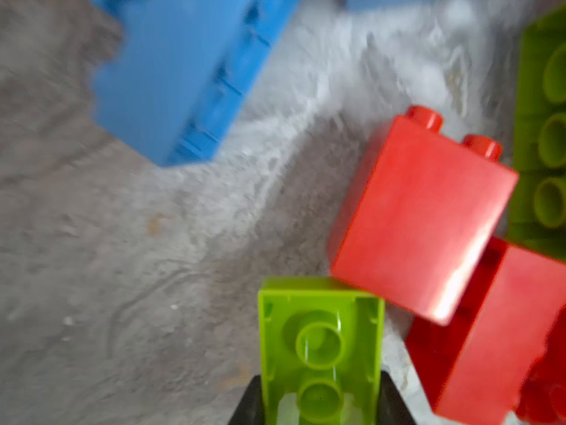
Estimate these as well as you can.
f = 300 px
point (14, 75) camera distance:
10.9 centimeters
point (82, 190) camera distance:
11.4 centimeters
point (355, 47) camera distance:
9.1 centimeters
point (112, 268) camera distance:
11.8 centimeters
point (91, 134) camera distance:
11.0 centimeters
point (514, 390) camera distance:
7.5 centimeters
